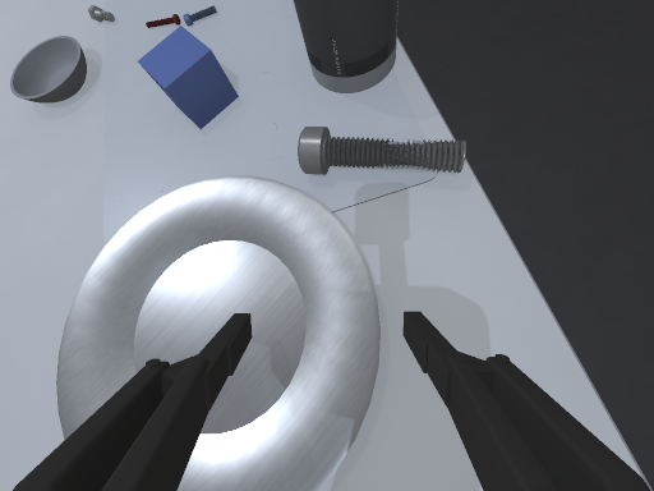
Input: Judging from the image, how far is the cube near (x=189, y=76) from the plate near (x=197, y=289)? Tell me briefly.
Output: Roughly 15.3 centimetres.
Input: Range to the plate near (x=197, y=289)? Tell me briefly.
Output: The camera is 19.8 centimetres from the plate near (x=197, y=289).
Input: Estimate depth: the bolt near (x=374, y=152). Tell me briefly.
Output: Close to 18.5 centimetres.
Input: Distance, the bowl near (x=50, y=70) to the bolt near (x=374, y=152)? Tell me briefly.
Output: approx 35.8 centimetres
Input: Estimate depth: the cube near (x=189, y=76). Tell me briefly.
Output: 21.3 centimetres or so.
Input: Kindly provide the distance between the spot at (x=285, y=329) and the spot at (x=93, y=307). Tell me briefly.
Output: approx 13.4 centimetres
